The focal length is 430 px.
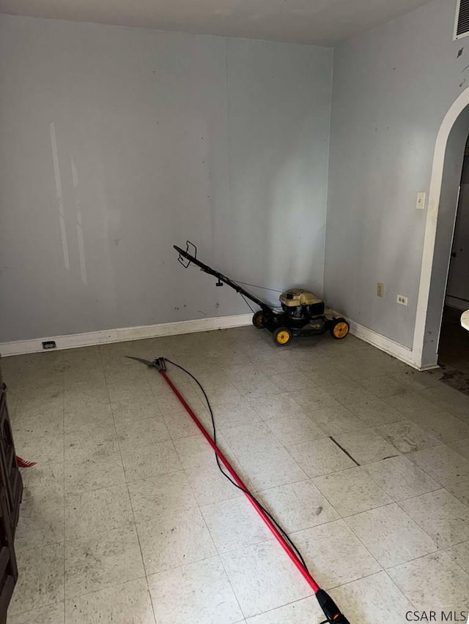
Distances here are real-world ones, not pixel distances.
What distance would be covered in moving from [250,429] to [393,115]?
2522mm

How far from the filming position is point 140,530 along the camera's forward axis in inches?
71.6

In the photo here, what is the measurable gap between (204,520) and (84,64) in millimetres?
3265

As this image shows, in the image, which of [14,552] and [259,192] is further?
[259,192]

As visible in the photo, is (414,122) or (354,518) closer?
(354,518)

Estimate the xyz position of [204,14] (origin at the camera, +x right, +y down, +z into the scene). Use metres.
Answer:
(-0.21, -2.06, 3.02)

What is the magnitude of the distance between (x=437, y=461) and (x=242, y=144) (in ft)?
9.56

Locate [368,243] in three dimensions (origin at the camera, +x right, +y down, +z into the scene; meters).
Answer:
(1.14, -0.58, 3.70)

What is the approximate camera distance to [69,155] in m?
3.41

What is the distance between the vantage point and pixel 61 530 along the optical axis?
1818 millimetres

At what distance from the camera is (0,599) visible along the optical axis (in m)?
1.35

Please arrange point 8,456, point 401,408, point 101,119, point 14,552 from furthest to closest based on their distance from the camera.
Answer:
point 101,119, point 401,408, point 8,456, point 14,552

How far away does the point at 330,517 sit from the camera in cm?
188

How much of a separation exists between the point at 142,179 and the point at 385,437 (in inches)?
106

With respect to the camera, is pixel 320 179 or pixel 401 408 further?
pixel 320 179

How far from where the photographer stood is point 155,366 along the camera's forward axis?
3336 mm

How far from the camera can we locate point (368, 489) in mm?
2043

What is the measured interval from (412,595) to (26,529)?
1.53 metres

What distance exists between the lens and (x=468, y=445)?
2.35 meters

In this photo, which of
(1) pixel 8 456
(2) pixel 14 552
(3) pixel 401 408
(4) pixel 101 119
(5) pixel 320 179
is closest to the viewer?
(2) pixel 14 552

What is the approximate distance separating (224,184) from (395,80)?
154 centimetres

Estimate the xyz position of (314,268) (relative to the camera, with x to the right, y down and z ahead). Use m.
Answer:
(0.79, -0.43, 4.35)

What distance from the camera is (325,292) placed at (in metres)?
4.42
